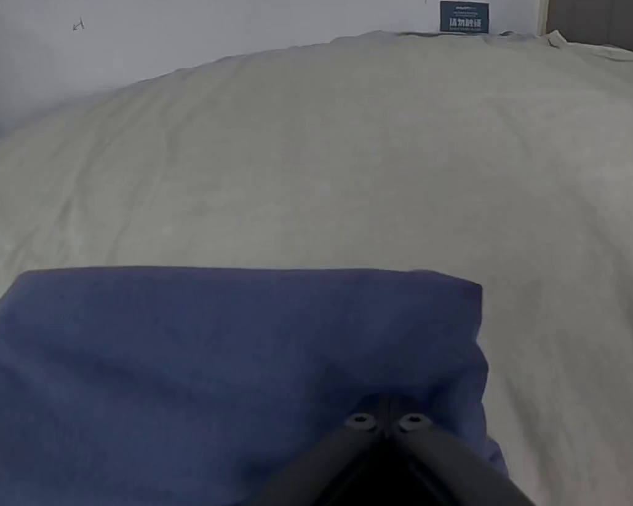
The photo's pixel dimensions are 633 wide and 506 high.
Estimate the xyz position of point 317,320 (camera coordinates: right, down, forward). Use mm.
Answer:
(0, 25, 128)

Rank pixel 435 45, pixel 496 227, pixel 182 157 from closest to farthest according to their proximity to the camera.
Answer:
pixel 496 227 → pixel 182 157 → pixel 435 45

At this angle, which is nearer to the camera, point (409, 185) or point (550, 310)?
point (550, 310)

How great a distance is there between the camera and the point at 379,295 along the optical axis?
12.6 cm

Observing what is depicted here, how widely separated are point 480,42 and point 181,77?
2.383 feet

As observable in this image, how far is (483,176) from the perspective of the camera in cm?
23.2

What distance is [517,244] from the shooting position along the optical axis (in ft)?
0.582

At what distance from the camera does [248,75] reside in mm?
580

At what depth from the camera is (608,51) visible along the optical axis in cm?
52.3

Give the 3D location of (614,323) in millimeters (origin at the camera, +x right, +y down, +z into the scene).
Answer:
(145, 37, 126)

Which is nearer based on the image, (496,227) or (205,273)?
(205,273)

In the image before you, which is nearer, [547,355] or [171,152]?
[547,355]

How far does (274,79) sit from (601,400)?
0.567 m

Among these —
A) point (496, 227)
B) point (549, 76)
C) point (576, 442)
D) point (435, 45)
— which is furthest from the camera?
point (435, 45)

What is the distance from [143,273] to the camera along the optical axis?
155mm

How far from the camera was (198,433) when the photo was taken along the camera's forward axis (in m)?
0.122

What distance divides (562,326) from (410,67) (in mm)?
483

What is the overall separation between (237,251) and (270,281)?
7.5 centimetres

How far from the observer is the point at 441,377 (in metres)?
0.109

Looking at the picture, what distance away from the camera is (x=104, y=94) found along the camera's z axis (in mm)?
891

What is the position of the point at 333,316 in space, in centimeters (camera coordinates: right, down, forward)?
(0.6, 2.3, 12.6)

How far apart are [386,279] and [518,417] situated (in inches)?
3.07

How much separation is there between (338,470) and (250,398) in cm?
6.3
